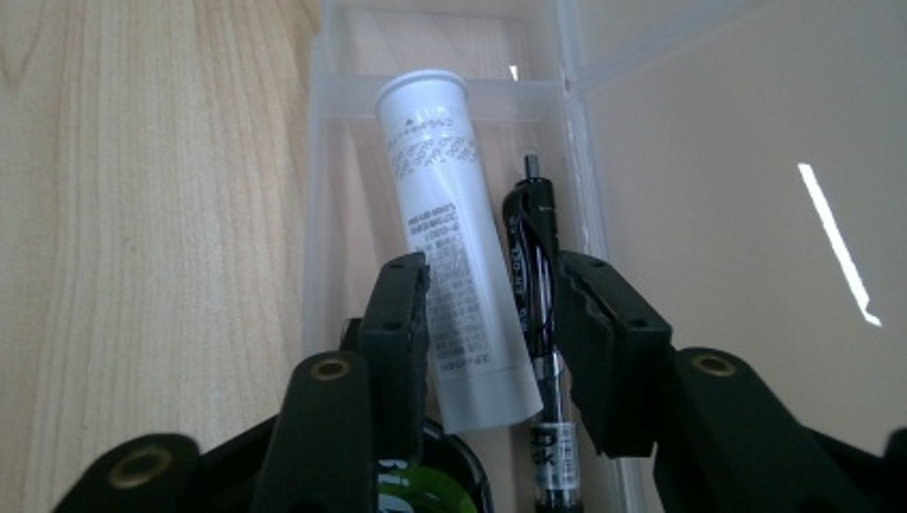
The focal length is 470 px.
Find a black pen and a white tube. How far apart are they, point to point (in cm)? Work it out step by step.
Black pen: at (535, 244), depth ≈ 13.0 cm
White tube: at (450, 214), depth ≈ 11.2 cm
Gap in the image plane ≈ 2.5 cm
Depth gap = 13.0 − 11.2 = 1.8 cm
Total distance = √(gap in the image plane² + depth gap²) = √(2.5² + 1.8²) = 3.1 cm
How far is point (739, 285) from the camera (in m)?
0.146
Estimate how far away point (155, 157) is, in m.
0.131
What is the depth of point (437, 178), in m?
0.115
